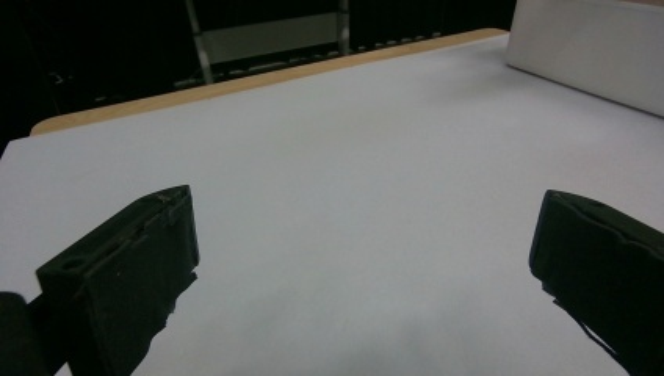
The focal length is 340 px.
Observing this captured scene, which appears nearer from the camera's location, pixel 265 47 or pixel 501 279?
pixel 501 279

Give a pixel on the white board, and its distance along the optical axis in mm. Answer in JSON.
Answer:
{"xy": [345, 157], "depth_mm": 301}

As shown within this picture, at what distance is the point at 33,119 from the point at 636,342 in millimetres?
1558

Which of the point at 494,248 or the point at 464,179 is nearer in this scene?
the point at 494,248

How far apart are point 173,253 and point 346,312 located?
0.412ft

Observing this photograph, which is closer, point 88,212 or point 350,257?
point 350,257

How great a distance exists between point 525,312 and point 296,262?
0.131m

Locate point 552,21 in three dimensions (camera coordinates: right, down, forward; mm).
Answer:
(255, -194, 391)

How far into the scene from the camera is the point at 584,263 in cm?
7.4

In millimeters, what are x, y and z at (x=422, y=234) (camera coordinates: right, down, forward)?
(60, 30, 227)

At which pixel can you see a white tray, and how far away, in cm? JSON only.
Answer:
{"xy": [588, 50], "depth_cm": 37.2}

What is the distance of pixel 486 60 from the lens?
488mm

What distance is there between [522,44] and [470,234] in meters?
0.335

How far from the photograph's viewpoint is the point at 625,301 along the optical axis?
0.066 metres

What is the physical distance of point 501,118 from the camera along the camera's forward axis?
0.350 meters

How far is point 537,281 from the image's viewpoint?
19.6 centimetres

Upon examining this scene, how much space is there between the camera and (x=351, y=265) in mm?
208

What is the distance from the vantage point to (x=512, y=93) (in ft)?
1.303

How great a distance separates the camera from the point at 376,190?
264 millimetres
